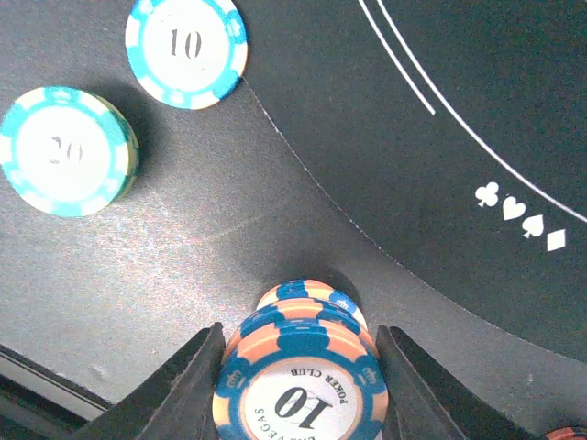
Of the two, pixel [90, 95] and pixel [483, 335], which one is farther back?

pixel [483, 335]

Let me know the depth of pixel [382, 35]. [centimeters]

12

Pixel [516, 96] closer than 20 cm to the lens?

yes

